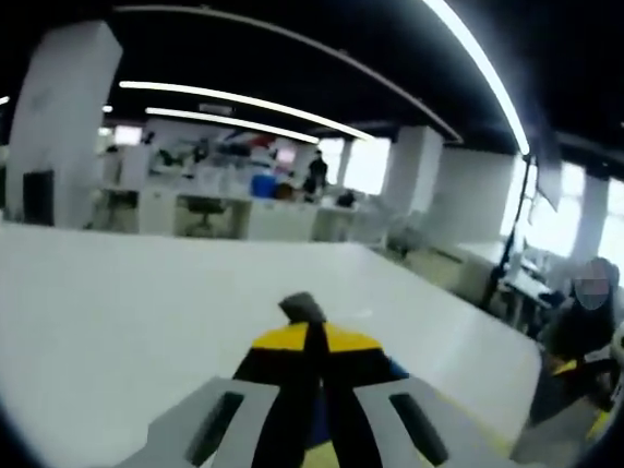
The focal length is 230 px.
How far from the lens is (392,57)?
2.26 metres

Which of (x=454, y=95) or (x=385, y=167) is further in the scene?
(x=385, y=167)

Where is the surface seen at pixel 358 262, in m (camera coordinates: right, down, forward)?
(0.216, 0.133, 1.064)

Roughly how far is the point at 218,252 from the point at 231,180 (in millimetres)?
1644

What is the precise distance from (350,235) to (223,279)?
1897 mm

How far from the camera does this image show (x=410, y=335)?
1.821 feet

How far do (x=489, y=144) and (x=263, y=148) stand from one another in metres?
5.54

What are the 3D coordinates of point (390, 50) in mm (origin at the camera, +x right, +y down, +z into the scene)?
(992, -2318, 2140)

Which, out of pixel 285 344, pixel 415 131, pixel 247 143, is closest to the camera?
pixel 285 344

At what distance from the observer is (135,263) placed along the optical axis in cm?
57.8

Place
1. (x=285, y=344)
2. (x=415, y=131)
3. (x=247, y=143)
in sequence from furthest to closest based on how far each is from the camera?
(x=247, y=143), (x=415, y=131), (x=285, y=344)

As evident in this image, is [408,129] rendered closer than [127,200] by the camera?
No

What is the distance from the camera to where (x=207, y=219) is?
3.02 meters

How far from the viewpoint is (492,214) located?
11.829 feet

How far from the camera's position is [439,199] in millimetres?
4649

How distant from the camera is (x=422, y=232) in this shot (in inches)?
133.96

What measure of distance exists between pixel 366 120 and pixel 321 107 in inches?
43.40

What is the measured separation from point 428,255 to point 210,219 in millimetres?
3931

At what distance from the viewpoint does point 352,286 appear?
0.81 metres

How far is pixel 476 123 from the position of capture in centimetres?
314.2

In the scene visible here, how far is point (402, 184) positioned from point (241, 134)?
177.07 inches

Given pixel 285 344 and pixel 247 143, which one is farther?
pixel 247 143

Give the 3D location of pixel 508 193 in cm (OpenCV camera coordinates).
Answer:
(387.7, -75.8, 329.0)
